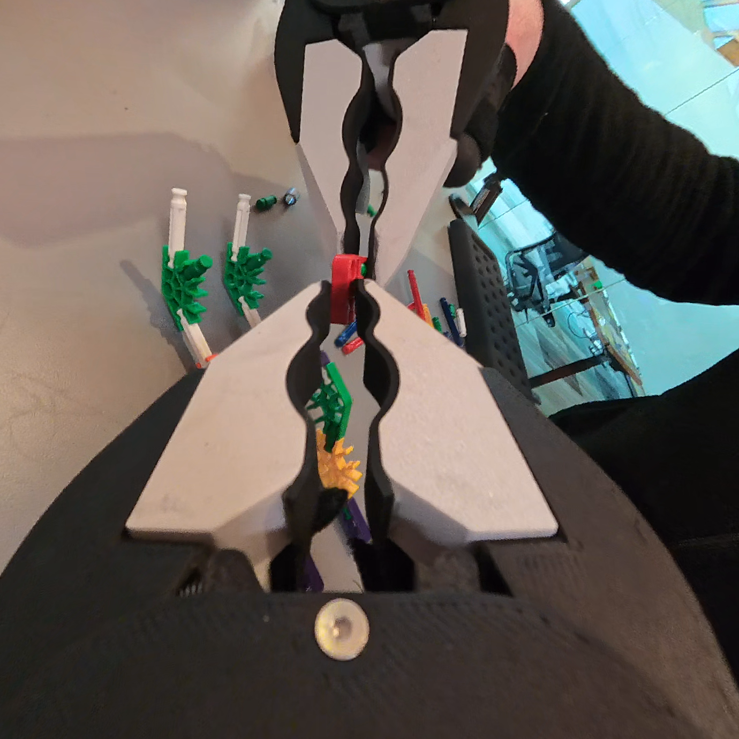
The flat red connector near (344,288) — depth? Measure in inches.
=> ~5.6 in
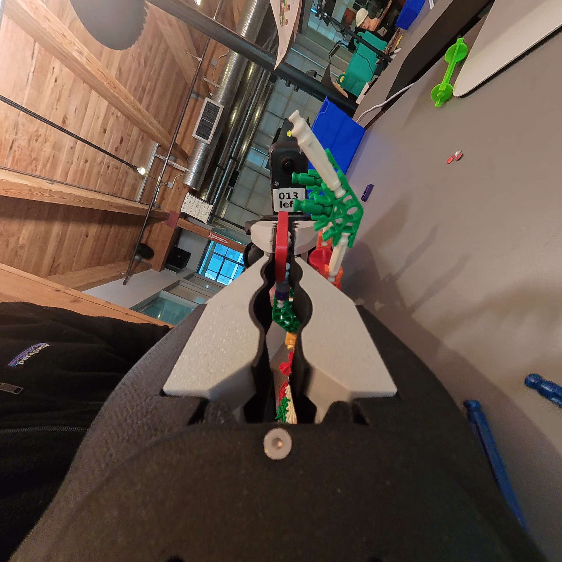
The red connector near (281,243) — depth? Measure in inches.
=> ~5.3 in
